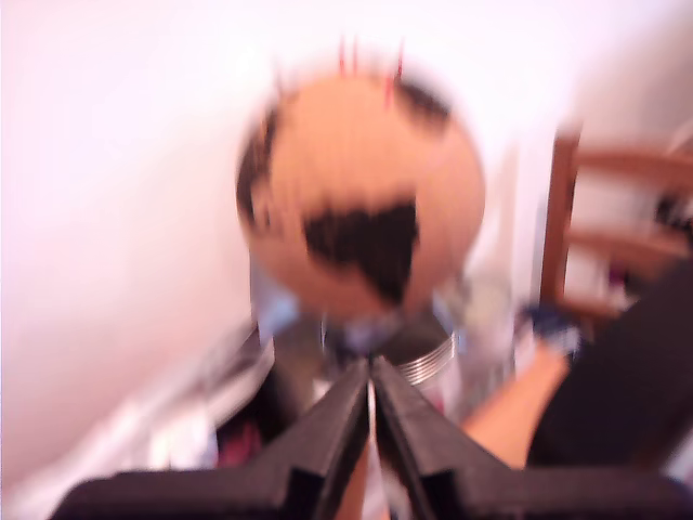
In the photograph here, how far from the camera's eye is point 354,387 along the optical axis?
11.1 cm

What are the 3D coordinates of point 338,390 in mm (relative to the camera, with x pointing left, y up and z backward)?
(3, -30, -109)

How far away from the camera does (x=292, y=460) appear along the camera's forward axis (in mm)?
82

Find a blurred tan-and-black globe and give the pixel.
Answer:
(364, 194)

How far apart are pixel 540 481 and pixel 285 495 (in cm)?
2.8

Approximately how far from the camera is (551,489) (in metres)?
0.054

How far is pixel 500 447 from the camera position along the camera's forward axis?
56.1 cm

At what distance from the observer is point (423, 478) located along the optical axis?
0.073m

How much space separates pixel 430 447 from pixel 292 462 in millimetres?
23

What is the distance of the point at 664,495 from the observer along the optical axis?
0.052m

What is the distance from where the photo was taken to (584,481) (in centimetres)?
5.5

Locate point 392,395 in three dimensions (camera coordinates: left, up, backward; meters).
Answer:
(-0.009, -0.030, -0.106)

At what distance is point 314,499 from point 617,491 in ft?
0.124

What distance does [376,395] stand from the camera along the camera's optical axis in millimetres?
114

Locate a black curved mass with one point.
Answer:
(628,390)
